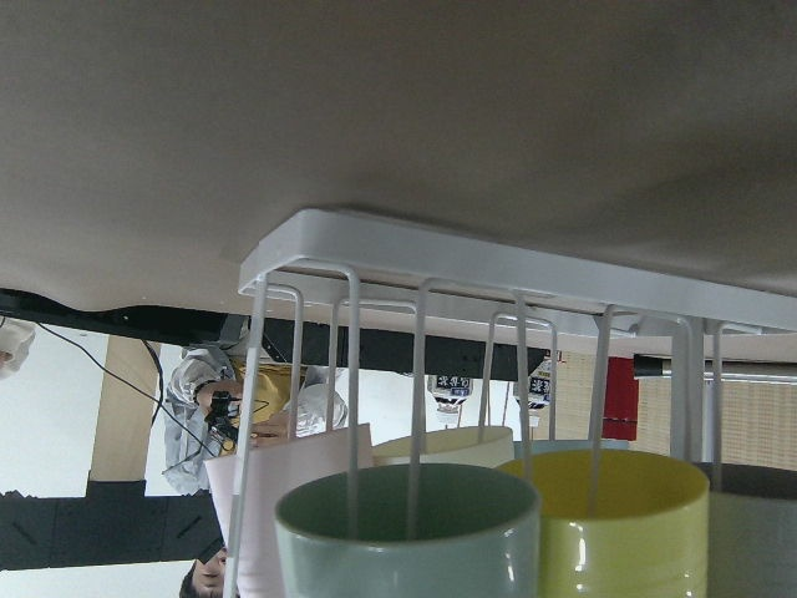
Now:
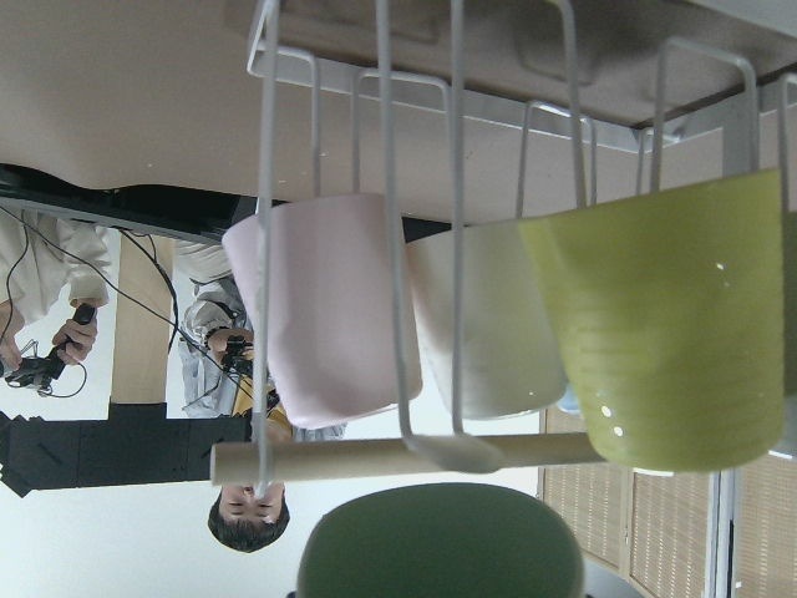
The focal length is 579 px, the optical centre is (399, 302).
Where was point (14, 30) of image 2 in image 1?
[24, 247]
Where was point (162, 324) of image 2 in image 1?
[147, 401]
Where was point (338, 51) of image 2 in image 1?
[321, 273]
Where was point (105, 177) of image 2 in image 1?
[100, 304]
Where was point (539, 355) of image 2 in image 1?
hidden
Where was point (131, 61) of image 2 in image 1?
[131, 264]
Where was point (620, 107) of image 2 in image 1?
[580, 308]
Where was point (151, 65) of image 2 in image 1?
[149, 266]
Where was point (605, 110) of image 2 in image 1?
[567, 307]
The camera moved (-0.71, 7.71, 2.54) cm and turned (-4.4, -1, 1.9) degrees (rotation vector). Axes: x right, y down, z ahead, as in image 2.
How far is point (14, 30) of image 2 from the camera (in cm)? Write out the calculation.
In image 1: (24, 247)
Lens distortion: small
With the camera's turn undone = (24, 247) rotated by (4.4, 1, -1.9) degrees = (32, 215)
Shift in y = 215 − 30 = 185 px
Pixels from centre = 215 − 302 = -87 px
Depth = (focal length × move down − pixels from centre × move ahead) ÷ shift = (579 × 7.71 − (-87) × 2.54) ÷ 185 = (4464.09 − (-220.98)) ÷ 185 = 4685.07 ÷ 185 = 25.3 cm
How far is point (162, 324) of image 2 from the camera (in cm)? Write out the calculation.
In image 1: (147, 401)
Lens distortion: small
With the camera's turn undone = (147, 401) rotated by (4.4, 1, -1.9) degrees = (164, 363)
Shift in y = 363 − 324 = 39 px
Pixels from centre = 363 − 302 = 61 px
Depth = (focal length × move down − pixels from centre × move ahead) ÷ shift = (579 × 7.71 − 61 × 2.54) ÷ 39 = (4464.09 − 154.94) ÷ 39 = 4309.15 ÷ 39 = 110.5 cm
